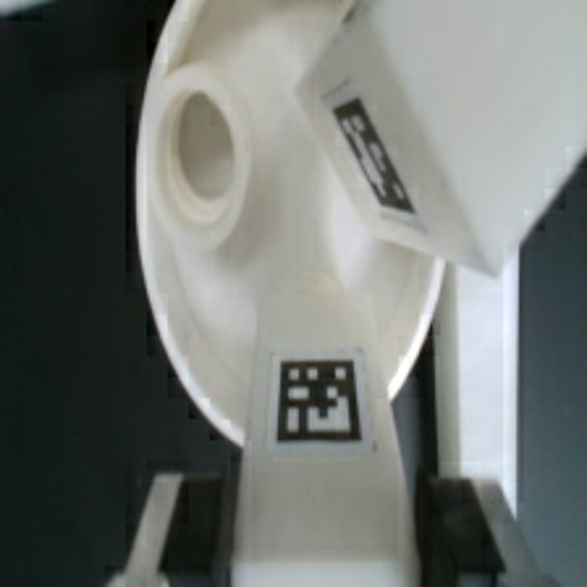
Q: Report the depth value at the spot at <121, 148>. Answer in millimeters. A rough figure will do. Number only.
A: 158
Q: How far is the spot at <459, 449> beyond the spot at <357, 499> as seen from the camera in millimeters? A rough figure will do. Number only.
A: 72
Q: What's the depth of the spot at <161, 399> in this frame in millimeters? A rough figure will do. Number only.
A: 178
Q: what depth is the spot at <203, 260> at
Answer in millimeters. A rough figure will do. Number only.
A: 157
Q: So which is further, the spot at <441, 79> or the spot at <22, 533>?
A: spot at <22, 533>
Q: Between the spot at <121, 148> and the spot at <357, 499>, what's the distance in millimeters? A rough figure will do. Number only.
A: 124
